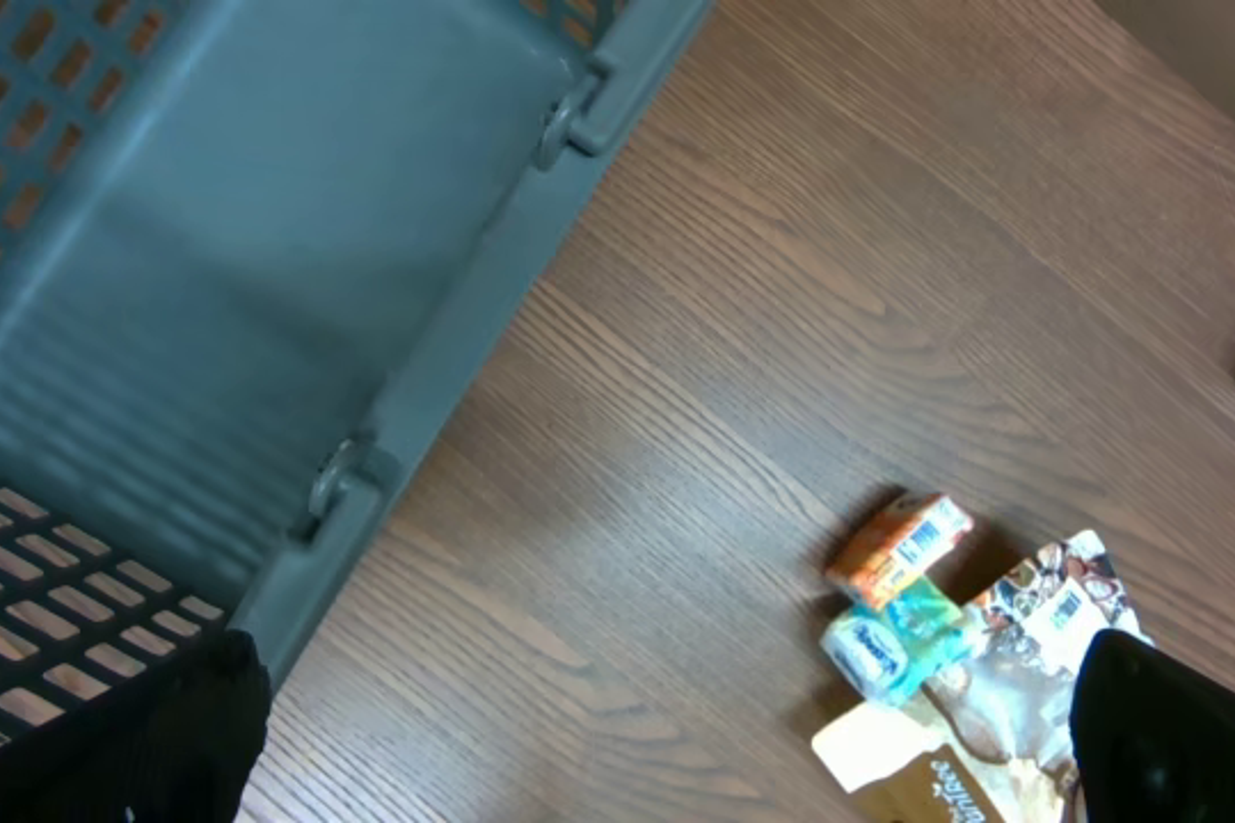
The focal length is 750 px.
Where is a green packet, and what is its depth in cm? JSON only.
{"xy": [890, 643], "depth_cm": 42.2}
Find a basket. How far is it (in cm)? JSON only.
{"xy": [245, 193], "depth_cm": 40.8}
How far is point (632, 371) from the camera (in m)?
0.449
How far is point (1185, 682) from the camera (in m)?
0.075
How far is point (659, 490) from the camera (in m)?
0.447
